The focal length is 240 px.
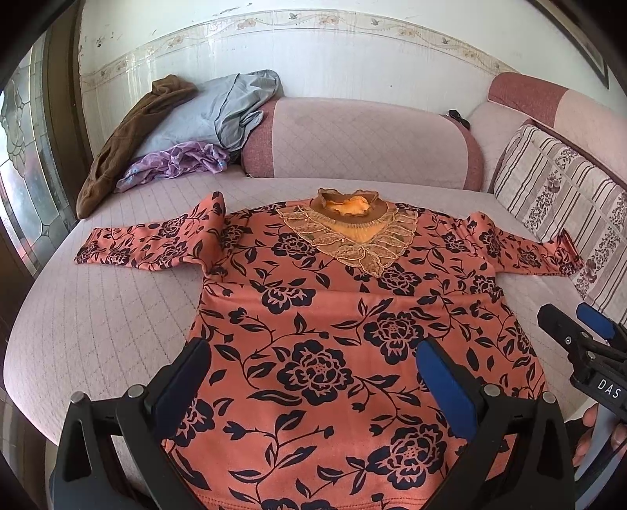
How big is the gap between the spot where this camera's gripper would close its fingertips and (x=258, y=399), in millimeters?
127

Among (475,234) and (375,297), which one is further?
(475,234)

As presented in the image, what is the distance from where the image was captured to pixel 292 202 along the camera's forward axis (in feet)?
1.591

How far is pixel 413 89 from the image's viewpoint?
2.331ft

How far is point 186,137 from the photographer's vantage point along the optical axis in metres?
0.548

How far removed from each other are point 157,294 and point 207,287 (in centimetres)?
9.3

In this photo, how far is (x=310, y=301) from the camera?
295mm

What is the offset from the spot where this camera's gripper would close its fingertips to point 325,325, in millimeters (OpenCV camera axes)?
(15, 32, 150)

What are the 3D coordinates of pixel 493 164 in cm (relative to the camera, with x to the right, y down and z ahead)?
(65.9, -38.0, 63.3)

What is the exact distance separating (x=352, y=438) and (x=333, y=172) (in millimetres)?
645

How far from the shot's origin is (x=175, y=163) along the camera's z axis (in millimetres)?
561

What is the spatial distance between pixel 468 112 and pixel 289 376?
3.907 ft

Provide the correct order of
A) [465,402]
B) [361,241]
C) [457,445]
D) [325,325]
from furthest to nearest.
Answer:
[361,241] → [325,325] → [457,445] → [465,402]

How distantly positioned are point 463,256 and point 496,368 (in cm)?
22.8

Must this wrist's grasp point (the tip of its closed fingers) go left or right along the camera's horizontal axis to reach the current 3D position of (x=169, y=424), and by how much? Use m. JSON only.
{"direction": "left", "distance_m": 0.050}

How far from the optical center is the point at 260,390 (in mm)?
210

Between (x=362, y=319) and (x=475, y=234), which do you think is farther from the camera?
(x=475, y=234)

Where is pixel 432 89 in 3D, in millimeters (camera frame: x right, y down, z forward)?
(495, -744, 696)

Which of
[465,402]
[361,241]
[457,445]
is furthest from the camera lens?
[361,241]

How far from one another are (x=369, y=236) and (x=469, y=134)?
68.4cm

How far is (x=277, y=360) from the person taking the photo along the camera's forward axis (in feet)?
0.783

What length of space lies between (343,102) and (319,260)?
59.3cm

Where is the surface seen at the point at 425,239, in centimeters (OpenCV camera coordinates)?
(22.0, -5.8, 43.2)

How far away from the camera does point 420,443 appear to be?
16.2 cm

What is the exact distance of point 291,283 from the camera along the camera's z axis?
0.337m

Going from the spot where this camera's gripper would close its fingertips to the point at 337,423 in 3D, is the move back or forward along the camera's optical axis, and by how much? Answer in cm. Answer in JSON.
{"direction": "forward", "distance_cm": 5.7}

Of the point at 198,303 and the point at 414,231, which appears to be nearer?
the point at 198,303
